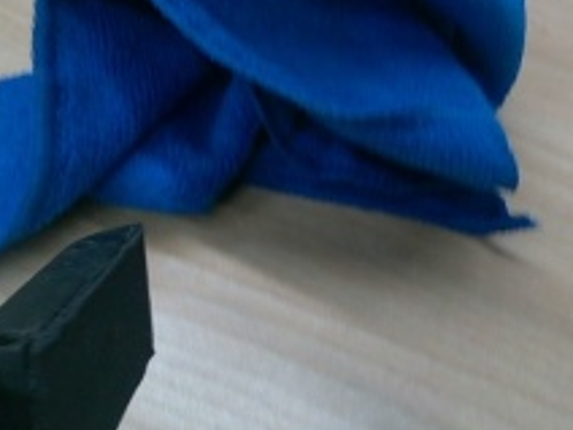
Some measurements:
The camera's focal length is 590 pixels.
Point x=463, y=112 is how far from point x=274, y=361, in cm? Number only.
7.8
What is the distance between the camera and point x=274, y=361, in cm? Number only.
15.2
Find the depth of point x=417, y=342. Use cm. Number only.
15.5
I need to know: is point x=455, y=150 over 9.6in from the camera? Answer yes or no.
no
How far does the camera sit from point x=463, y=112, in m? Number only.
0.138
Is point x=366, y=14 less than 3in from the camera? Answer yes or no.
no
